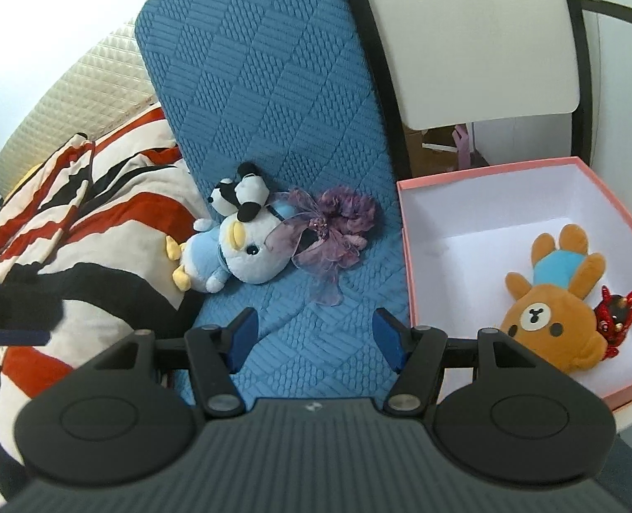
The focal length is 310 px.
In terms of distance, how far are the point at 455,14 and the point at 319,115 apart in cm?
24.4

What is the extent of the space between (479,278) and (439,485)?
0.404 metres

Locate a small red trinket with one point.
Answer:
(617,316)

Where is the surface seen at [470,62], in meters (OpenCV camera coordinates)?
(0.201, -0.249, 0.308)

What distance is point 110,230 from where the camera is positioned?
1.676 feet

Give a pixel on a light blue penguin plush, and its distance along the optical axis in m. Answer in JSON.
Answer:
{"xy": [236, 250], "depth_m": 0.468}

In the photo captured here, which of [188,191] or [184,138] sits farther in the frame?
[188,191]

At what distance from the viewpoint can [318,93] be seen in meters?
0.392

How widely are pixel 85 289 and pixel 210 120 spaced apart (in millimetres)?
345

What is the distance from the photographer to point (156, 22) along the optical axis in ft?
1.122

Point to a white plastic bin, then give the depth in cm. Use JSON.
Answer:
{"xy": [466, 276], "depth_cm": 39.5}

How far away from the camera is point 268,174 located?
49.6 centimetres

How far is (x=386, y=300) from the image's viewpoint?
417 millimetres

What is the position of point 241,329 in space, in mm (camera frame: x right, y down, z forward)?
(-27, 26, 108)

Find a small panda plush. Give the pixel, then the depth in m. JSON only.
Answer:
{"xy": [240, 192], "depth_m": 0.475}

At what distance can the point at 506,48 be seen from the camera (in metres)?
0.282

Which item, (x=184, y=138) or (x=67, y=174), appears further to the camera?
(x=67, y=174)

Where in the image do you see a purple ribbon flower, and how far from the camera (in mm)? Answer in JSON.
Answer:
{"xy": [335, 229], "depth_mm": 477}

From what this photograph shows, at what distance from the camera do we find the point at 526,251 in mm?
385

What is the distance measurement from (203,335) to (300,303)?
37.3 cm

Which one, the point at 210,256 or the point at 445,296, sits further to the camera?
the point at 210,256

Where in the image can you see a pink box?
(405, 242)

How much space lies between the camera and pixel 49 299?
1.355ft
